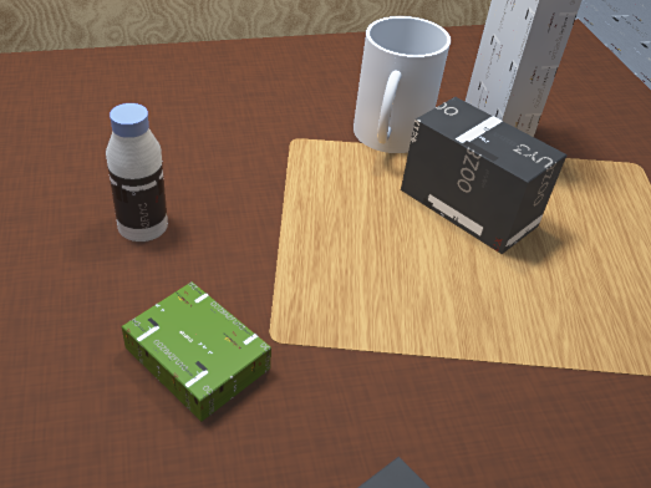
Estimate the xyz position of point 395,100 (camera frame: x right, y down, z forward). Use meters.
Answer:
(0.068, -0.141, 0.714)

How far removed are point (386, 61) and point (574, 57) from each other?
35.8 centimetres

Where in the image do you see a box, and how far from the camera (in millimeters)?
(197, 350), 514 millimeters

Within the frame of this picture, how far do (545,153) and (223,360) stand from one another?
0.329m

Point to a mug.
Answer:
(398, 80)

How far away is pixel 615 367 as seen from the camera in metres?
0.574

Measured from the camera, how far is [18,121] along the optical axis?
2.453ft

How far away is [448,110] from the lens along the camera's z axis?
669mm

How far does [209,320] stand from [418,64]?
324mm

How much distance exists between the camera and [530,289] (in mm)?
629

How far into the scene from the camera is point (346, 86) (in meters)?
0.848

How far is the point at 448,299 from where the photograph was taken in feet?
2.006

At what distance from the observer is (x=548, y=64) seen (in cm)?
66.9

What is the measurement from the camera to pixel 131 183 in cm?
58.5

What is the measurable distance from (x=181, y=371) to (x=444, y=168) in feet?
1.006

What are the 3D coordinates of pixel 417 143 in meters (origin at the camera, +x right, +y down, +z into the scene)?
(0.084, -0.092, 0.667)
